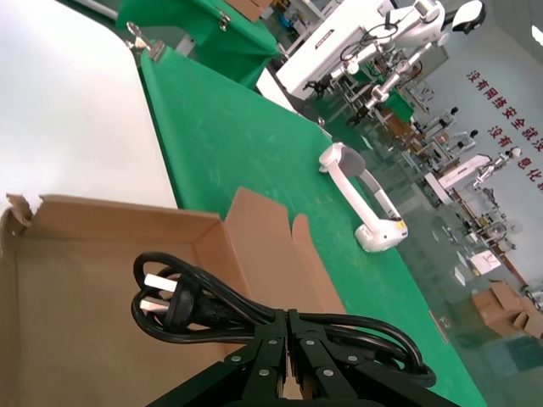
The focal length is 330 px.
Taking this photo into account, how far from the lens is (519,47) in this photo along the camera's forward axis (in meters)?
5.604

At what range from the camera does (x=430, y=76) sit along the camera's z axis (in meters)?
6.341

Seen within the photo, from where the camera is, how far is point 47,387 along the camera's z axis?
0.220 m

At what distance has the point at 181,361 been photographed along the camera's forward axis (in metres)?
0.295

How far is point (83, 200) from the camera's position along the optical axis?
0.853 ft

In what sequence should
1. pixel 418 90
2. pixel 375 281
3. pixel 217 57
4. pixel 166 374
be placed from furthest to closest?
pixel 418 90 → pixel 217 57 → pixel 375 281 → pixel 166 374

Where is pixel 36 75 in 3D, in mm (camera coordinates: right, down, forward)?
(-264, -145, 368)

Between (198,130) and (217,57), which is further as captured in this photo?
(217,57)

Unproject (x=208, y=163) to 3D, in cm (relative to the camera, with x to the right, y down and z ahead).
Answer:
(-9.3, -6.0, 47.6)

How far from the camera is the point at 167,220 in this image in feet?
1.066

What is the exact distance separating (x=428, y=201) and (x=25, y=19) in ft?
17.006

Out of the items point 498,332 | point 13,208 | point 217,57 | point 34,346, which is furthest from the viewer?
point 498,332

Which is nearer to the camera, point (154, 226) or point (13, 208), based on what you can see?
point (13, 208)

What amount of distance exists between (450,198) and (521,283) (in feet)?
5.817

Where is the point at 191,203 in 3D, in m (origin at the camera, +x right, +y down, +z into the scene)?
(-0.100, -0.002, 0.407)

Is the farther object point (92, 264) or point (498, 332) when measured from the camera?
point (498, 332)

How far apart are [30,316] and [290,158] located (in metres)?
0.526

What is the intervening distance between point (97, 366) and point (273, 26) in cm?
557.1

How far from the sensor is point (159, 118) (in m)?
0.466

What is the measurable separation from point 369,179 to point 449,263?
3527 millimetres

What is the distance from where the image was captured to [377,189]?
0.796 m

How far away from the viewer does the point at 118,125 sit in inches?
16.26

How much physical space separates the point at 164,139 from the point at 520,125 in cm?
677.1
